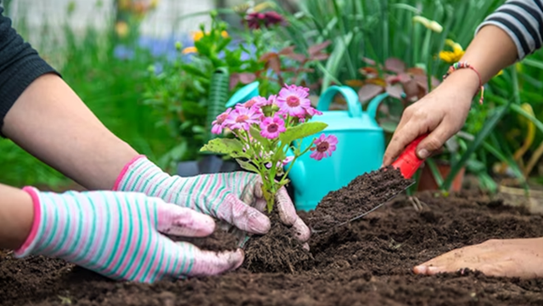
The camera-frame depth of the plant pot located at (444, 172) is 138.3 centimeters.
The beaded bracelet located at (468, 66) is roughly 4.9 centimeters across.
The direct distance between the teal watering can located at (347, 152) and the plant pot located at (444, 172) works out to 27.8 centimeters.
